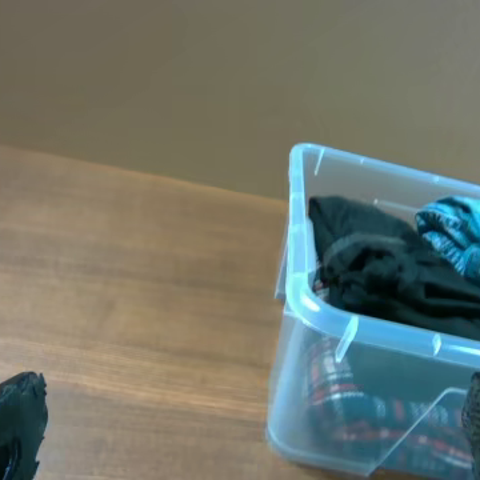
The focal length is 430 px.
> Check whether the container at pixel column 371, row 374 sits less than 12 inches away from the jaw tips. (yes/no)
yes
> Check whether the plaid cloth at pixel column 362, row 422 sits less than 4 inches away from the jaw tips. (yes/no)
no
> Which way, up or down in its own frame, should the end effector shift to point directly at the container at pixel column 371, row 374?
down
